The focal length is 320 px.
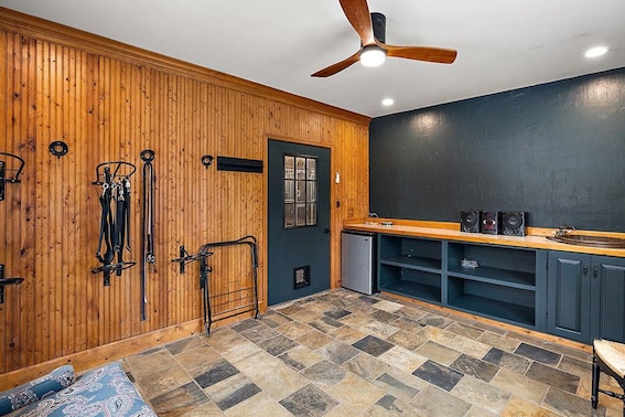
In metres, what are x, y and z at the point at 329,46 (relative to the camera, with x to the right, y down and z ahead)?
(0.15, -1.42, 2.78)

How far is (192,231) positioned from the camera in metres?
3.36

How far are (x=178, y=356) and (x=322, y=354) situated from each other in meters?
1.28

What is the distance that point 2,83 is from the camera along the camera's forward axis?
237 centimetres

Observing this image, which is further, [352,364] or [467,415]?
[352,364]

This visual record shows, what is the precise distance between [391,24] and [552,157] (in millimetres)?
2573

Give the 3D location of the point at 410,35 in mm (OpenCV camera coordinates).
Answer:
(808, -1418, 2575)

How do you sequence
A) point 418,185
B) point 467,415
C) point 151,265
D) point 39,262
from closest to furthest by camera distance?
point 467,415 < point 39,262 < point 151,265 < point 418,185

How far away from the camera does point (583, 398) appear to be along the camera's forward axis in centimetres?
222

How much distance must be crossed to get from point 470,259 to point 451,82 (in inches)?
88.6

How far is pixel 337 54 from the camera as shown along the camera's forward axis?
2931 millimetres

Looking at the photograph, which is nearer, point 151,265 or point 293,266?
point 151,265

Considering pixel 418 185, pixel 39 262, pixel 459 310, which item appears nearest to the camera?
pixel 39 262

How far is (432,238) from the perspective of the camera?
394 centimetres

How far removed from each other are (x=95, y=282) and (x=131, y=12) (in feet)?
7.02

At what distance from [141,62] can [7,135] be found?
1179 millimetres

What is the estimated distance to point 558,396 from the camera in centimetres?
226

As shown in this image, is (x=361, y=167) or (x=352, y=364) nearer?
(x=352, y=364)

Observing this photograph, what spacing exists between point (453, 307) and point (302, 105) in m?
3.20

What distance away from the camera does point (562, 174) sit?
3.51 metres

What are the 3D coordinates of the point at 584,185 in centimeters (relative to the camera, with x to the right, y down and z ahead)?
(296, -25, 337)

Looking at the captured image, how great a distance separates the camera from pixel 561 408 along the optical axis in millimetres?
2131

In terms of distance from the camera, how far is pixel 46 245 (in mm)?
2578
